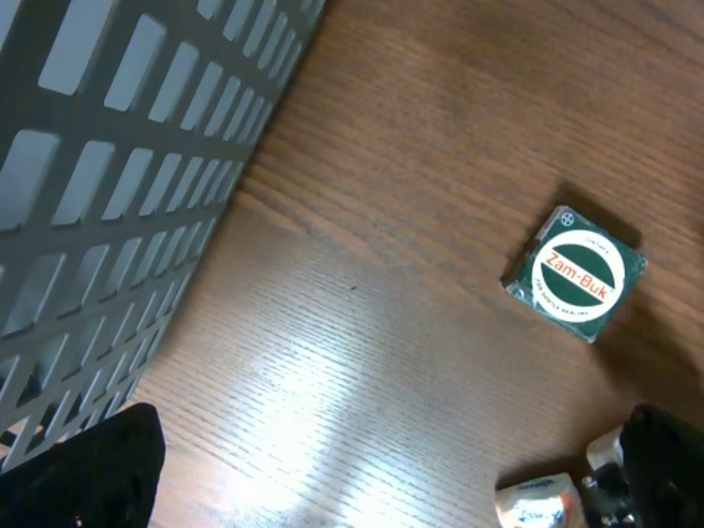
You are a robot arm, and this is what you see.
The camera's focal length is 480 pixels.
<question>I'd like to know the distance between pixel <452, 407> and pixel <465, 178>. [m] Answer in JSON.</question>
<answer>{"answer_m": 0.155}</answer>
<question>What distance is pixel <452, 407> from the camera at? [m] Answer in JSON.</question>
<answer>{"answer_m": 0.323}</answer>
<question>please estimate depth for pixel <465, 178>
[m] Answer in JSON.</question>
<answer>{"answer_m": 0.306}</answer>
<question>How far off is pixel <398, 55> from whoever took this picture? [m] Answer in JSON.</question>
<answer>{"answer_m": 0.304}</answer>
